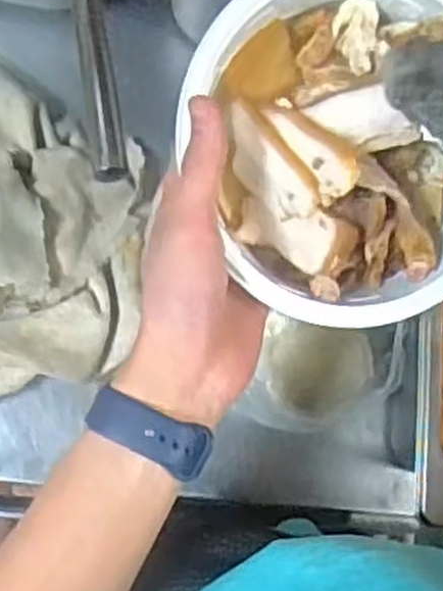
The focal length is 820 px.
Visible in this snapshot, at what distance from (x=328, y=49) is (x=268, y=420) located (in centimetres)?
27.1

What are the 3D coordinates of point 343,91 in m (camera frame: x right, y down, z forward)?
(0.060, -0.099, 0.407)

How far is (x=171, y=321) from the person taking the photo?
1.211 feet

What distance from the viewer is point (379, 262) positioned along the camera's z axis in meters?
0.427

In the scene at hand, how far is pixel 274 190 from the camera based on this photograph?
16.01 inches

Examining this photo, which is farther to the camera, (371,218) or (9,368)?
(9,368)

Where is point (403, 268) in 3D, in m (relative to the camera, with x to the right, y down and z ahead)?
(0.095, -0.014, 0.424)

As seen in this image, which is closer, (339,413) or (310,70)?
(310,70)

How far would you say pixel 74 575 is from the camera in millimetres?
346

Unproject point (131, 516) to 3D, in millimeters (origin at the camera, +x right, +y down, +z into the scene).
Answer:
(-40, 99, 359)

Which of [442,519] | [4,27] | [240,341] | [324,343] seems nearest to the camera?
[240,341]

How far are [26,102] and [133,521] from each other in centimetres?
35.5

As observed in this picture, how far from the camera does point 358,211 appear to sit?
41.7 cm

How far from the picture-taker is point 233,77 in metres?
0.422

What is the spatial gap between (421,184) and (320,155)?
0.080 metres

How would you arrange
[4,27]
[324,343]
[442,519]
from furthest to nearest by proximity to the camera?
[4,27], [324,343], [442,519]

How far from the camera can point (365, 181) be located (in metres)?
0.405

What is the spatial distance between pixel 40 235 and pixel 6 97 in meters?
0.107

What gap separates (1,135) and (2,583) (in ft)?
1.162

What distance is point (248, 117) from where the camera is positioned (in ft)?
1.334

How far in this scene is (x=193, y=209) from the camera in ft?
1.208

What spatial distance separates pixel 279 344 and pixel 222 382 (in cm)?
18.0

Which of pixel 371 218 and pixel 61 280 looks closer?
pixel 371 218
